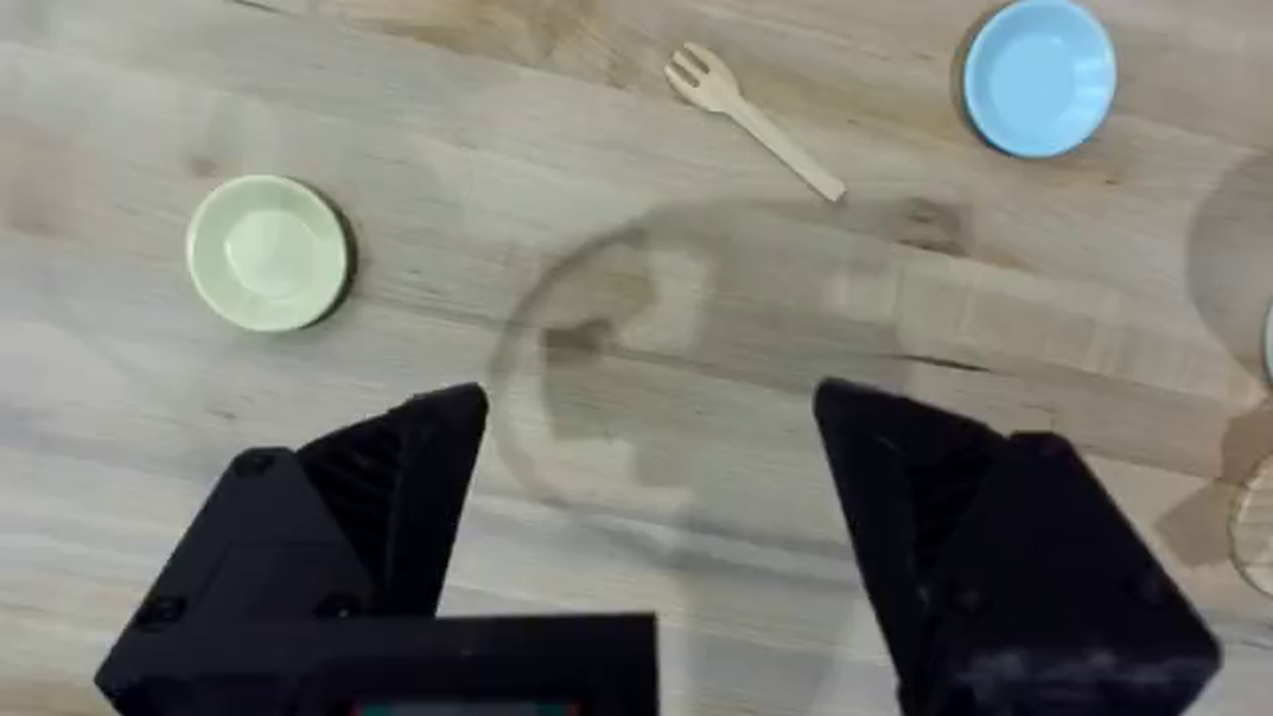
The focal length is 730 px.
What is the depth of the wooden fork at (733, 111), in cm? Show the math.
Real size ≈ 10.3 cm
Endpoints: (674, 51), (814, 192)
Apparent size = √((814 - 674)² + (192 - 51)²) = 199 px
Depth = focal length · real size / apparent size = 730 · 10.3 / 199 = 37.8 cm
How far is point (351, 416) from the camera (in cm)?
39.2
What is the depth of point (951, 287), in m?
0.399
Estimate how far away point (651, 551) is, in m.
0.409
